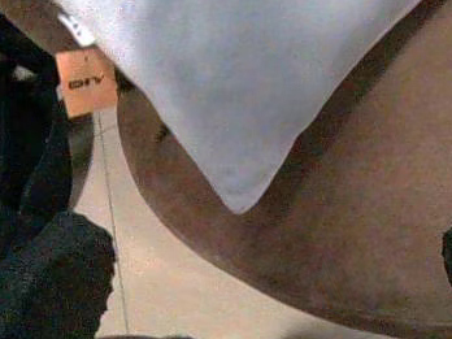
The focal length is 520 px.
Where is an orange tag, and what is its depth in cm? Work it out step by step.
Location: (87, 83)
Endpoints: (82, 50), (91, 113)
Apparent size = sqrt((91 - 82)^2 + (113 - 50)^2) = 64 px
True size: about 4.8 cm
Depth = focal length * true size / apparent size = 520 * 4.8 / 64 = 39.0 cm
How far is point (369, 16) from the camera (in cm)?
33.2
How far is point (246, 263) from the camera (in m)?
0.443
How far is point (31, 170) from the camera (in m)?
0.974
